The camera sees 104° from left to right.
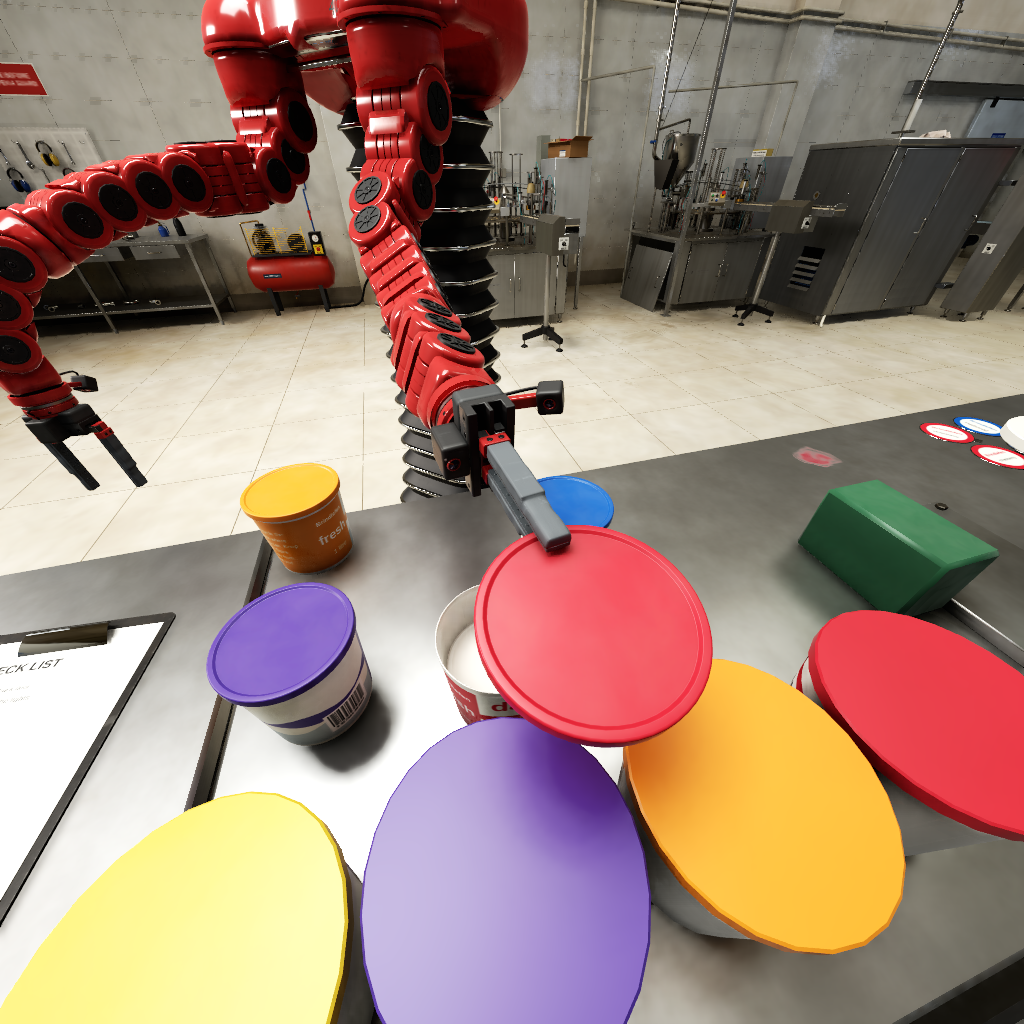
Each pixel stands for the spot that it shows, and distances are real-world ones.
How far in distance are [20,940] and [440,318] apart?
2.084 feet

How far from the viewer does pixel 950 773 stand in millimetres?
262

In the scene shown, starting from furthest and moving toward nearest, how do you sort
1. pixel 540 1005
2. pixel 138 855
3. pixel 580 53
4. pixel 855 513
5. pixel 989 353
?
1. pixel 580 53
2. pixel 989 353
3. pixel 855 513
4. pixel 138 855
5. pixel 540 1005

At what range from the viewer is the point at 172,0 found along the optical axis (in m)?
3.744

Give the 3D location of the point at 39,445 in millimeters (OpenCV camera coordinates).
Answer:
(-3133, -441, 2633)

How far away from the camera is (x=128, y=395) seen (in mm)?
3241

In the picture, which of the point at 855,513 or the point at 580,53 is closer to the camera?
the point at 855,513

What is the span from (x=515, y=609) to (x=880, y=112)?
10015 millimetres

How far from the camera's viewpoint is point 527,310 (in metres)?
4.496

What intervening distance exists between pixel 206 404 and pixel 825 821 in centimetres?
396.9

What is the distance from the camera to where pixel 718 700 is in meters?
0.300

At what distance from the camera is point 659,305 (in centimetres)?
528.1

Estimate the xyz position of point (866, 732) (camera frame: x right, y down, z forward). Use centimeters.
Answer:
(25.1, 15.6, 28.2)

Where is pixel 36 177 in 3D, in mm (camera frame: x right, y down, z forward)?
(-4982, -3505, 4161)

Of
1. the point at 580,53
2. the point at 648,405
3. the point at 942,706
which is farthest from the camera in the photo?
the point at 580,53

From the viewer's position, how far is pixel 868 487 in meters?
0.567

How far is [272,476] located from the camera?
0.583 metres

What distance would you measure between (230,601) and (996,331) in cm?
698.8

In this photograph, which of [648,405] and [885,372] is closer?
[648,405]

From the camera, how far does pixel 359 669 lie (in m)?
0.414

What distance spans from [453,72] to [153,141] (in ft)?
19.592

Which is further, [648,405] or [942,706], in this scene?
[648,405]

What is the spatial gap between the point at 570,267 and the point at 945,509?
6636 millimetres
